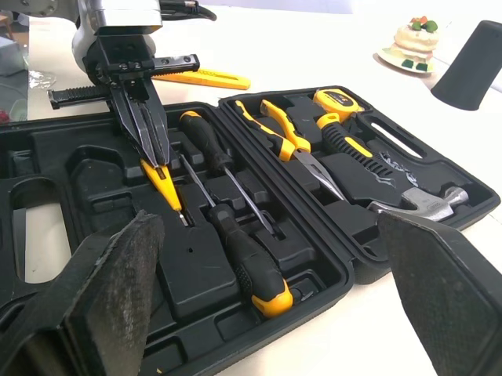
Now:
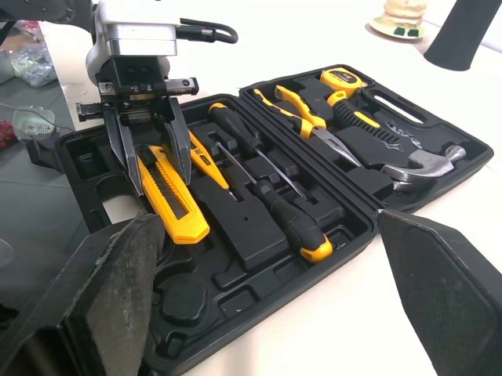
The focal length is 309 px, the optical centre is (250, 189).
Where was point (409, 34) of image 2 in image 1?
[418, 67]
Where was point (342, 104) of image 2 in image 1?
[332, 127]
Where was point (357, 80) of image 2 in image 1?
[353, 103]
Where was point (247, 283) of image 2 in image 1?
[176, 336]
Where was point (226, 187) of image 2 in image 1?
[177, 208]
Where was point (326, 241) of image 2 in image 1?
[285, 290]
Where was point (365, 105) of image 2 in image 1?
[359, 131]
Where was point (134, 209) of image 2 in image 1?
[61, 222]
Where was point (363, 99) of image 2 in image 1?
[357, 124]
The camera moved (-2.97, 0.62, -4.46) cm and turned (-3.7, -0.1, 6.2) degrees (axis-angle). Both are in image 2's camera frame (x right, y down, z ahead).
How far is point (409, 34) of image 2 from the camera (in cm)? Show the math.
In image 1: (418, 67)
Lens distortion: small
Without the rotation = (418, 67) rotated by (3.7, 0.1, -6.2) degrees = (408, 25)
Parallax in y = 25 − 34 = -9 px, too small to triangulate
Depth by eye ≈ 59.2 cm
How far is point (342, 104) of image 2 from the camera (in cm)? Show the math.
In image 1: (332, 127)
Lens distortion: small
Without the rotation = (332, 127) rotated by (3.7, 0.1, -6.2) degrees = (326, 97)
Parallax in x = 326 − 342 = -16 px
Pixels from centre = 326 − 250 = 76 px
Depth = (focal length × move right − pixels from centre × move ahead) / parallax = (309 × (-2.97) − 76 × (-4.46)) / (-16) = (-917.73 − (-338.96)) / (-16) = -578.77 / (-16) = 36.2 cm
